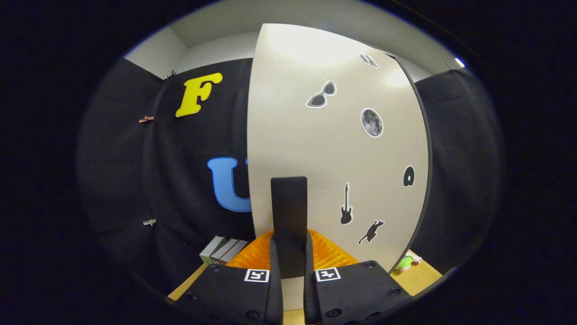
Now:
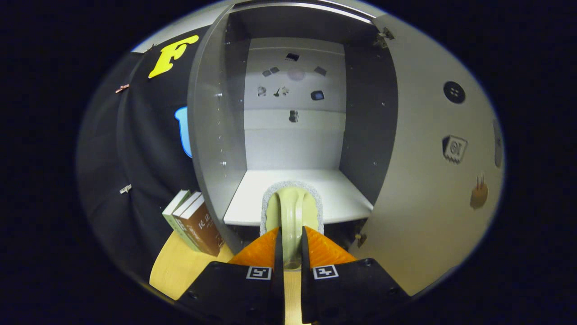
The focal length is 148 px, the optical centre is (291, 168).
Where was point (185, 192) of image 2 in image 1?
[221, 238]
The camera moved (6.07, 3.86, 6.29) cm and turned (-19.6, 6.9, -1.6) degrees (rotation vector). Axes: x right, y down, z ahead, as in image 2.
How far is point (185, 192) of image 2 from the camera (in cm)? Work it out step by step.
In image 1: (221, 238)
Lens distortion: too large to triangulate
Depth by eye ≈ 42.5 cm
